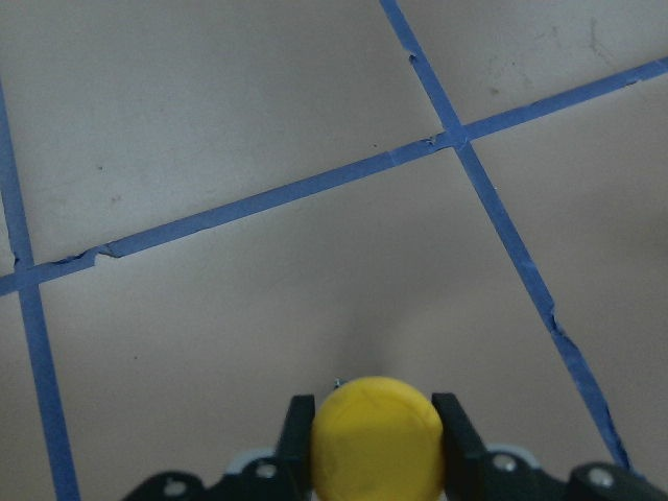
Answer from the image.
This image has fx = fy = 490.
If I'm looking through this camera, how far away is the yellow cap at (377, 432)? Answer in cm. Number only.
13.8
